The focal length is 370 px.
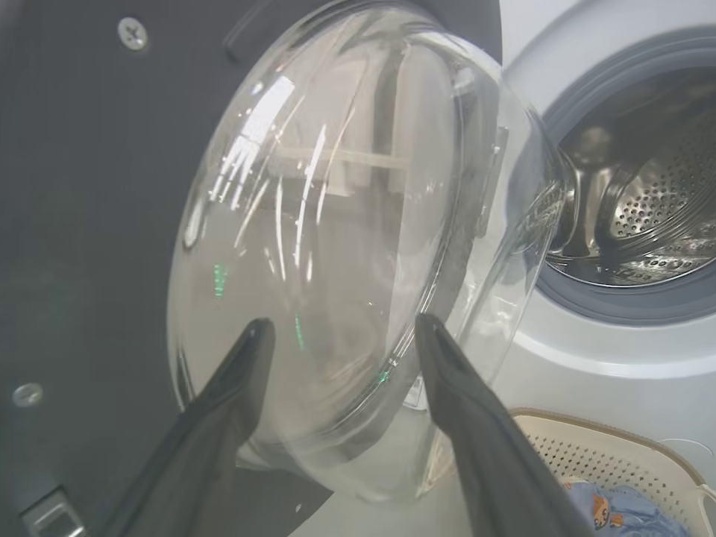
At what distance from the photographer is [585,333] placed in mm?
521

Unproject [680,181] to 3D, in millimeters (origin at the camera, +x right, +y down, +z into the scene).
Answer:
(376, -102, 422)

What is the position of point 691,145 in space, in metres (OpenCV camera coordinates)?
(0.367, -0.135, 0.396)

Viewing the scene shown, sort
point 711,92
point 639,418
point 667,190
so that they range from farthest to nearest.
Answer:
point 639,418
point 667,190
point 711,92

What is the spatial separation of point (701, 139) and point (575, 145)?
12.7cm

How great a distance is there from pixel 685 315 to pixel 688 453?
0.256 metres

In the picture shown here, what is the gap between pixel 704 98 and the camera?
1.193 feet

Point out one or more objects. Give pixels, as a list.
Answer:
- door glass (339, 245)

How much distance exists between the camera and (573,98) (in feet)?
1.318

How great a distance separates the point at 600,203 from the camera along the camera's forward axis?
0.463 meters

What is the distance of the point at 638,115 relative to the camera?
39.5 centimetres

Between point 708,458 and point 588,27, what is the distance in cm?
64.4

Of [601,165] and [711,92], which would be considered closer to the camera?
[711,92]

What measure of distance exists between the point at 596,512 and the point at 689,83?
20.13 inches

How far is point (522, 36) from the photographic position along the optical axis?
1.236 feet

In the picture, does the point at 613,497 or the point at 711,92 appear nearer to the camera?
the point at 711,92

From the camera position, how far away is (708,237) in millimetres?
437

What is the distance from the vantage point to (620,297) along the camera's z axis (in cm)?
49.6
